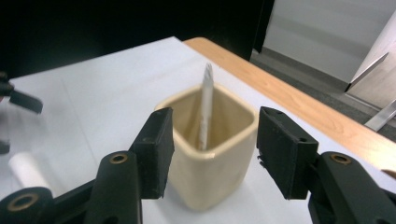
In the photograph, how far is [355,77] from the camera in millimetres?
1358

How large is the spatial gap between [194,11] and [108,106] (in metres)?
0.934

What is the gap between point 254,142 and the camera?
0.186 m

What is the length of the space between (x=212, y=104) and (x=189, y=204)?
110 millimetres

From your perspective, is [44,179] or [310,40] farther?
[310,40]

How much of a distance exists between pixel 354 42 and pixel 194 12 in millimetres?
1020

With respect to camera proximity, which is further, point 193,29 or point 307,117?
point 193,29

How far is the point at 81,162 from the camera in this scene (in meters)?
0.270

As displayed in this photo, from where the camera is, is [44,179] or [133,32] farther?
[133,32]

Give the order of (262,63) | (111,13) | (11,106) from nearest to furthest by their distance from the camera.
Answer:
1. (11,106)
2. (111,13)
3. (262,63)

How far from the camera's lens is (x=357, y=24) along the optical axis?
1217mm

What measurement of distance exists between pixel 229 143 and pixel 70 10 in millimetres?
787

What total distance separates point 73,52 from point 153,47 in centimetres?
42.9

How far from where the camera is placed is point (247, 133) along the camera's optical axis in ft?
0.551

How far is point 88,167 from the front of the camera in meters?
0.264

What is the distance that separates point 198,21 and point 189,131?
3.495 feet

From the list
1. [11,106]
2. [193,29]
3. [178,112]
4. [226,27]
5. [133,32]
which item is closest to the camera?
[178,112]

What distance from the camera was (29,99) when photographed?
0.940 ft

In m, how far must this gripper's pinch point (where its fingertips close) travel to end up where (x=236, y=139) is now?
0.057

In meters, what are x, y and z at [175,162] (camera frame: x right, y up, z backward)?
(-0.020, -0.046, -0.186)

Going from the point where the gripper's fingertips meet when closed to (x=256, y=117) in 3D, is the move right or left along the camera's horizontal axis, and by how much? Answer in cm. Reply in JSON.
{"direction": "right", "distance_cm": 4.3}

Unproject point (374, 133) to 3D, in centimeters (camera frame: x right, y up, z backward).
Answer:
(29.7, -3.8, -33.9)

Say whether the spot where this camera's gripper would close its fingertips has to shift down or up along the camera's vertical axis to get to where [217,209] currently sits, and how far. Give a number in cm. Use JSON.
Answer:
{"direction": "down", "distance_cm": 10.3}

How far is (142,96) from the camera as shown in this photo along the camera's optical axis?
37.5 cm

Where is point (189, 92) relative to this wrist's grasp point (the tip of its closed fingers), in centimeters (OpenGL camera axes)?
(-1.8, 2.7, -9.8)

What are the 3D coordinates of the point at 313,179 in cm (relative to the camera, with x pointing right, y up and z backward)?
(4.0, -2.4, -7.0)

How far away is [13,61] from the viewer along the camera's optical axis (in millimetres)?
648
